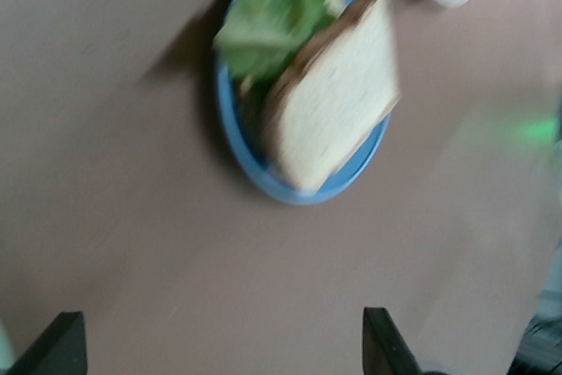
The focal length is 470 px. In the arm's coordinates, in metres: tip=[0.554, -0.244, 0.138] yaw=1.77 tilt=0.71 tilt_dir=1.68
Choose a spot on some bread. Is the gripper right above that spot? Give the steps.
Bread: at (337, 90)
Where the gripper would land: (76, 223)
Gap right in the picture: about 0.171 m
Gap up in the picture: about 0.073 m
Picture right, in the arm's axes = (cos(yaw), sin(yaw)) = (cos(1.77), sin(1.77)) = (-0.198, 0.980)
Picture up, in the arm's axes = (-sin(yaw), cos(yaw)) = (-0.980, -0.198)
Move = gap right * picture right + gap up * picture up = 0.171 * (-0.198, 0.980) + 0.073 * (-0.980, -0.198) = (-0.105, 0.153) m
New position = tip + move = (0.554, -0.244) + (-0.105, 0.153) = (0.449, -0.091) m
Distance to move = sqrt((-0.105)^2 + 0.153^2) = 0.186 m
Lined up (within 0.02 m)? 0.186 >= 0.02, so no
